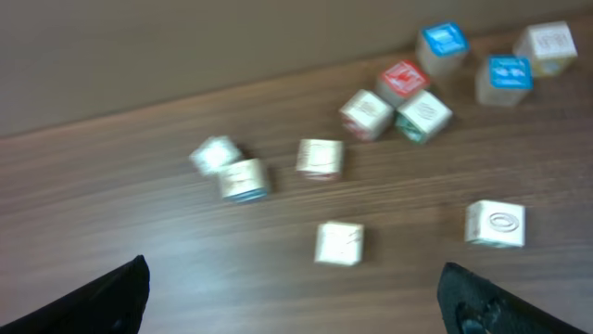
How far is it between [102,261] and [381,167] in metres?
0.304

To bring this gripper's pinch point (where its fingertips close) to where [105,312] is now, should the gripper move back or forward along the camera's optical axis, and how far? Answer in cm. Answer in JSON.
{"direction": "back", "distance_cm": 2.1}

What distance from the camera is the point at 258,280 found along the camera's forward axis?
27.6 cm

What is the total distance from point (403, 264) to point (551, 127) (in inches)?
7.13

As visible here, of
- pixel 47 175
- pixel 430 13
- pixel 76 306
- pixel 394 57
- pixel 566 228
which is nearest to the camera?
pixel 76 306

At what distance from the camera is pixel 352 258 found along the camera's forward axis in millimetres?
238

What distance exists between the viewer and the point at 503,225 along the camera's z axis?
0.730 feet

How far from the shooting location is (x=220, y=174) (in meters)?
0.287

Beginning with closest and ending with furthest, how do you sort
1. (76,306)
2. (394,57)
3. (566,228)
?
(76,306) → (566,228) → (394,57)

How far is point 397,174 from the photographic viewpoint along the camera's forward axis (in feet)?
0.916

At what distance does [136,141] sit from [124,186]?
5.5 centimetres

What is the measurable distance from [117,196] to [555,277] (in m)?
0.420

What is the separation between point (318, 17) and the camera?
270 mm

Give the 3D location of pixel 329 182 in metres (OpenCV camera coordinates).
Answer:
(0.034, 0.016, 0.291)

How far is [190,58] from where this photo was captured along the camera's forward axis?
0.303 m

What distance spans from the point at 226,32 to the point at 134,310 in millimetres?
250

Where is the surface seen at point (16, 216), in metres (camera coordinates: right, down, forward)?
(-0.335, 0.061, 0.359)

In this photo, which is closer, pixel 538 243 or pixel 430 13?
pixel 538 243

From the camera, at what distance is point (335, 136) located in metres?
0.301

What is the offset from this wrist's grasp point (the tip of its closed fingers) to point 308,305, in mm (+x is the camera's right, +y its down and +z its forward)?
(13, 87, 166)

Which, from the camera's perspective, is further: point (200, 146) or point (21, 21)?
point (200, 146)

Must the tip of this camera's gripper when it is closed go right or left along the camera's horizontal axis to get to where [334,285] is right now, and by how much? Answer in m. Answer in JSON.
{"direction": "right", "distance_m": 0.035}

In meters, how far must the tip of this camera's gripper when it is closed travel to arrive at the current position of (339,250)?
0.155

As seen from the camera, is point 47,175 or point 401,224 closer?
point 401,224

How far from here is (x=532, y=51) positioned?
0.257 m

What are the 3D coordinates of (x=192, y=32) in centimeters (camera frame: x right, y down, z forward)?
(-9.2, -12.1, 27.0)

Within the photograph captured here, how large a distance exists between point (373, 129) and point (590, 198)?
18.2 cm
